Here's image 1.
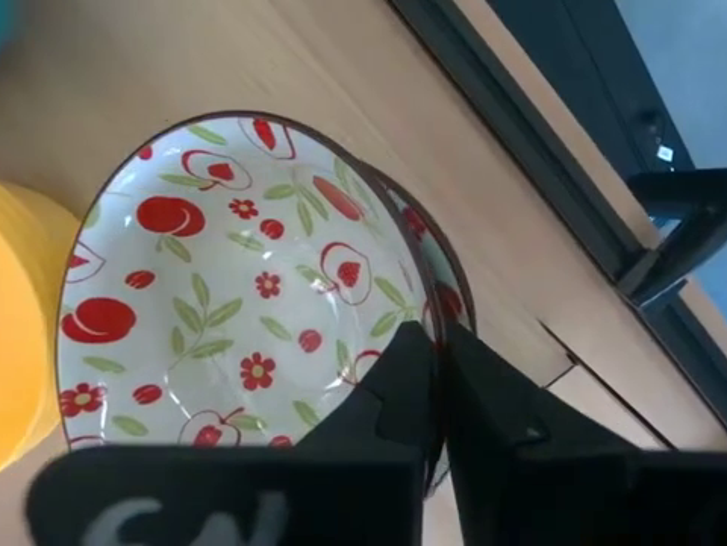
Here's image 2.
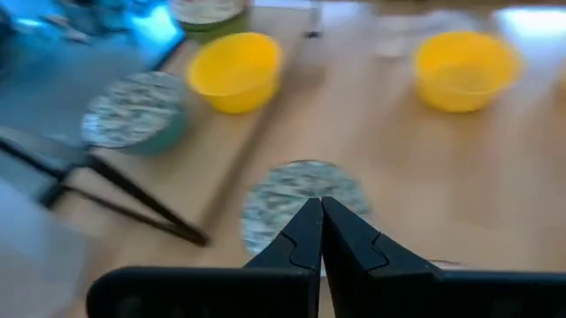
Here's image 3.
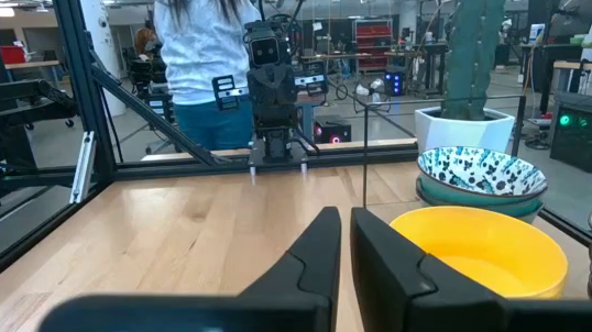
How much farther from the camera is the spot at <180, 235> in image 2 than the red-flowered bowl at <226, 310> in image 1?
16.7 centimeters
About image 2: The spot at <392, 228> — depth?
Approximately 30.3 centimeters
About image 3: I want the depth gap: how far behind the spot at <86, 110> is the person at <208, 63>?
Approximately 36.1 centimeters
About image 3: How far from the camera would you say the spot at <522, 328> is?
Approximately 3.5 centimeters
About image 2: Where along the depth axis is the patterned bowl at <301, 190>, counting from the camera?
Approximately 32.3 centimeters
